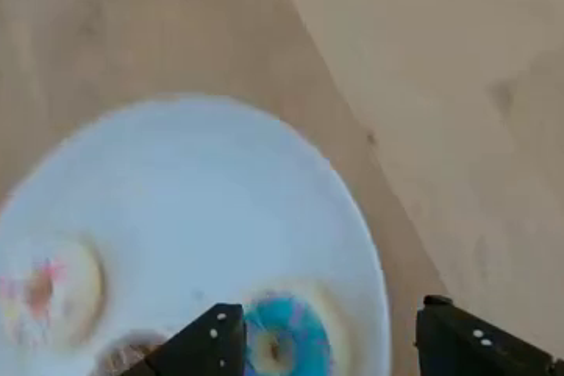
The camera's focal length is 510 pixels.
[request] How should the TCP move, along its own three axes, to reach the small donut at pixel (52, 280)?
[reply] left by 117 mm, down by 49 mm and forward by 114 mm
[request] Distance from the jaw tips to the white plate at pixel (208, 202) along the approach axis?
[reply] approximately 107 mm
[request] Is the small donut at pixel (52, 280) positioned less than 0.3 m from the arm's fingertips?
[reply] yes
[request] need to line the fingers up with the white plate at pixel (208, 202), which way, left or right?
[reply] left
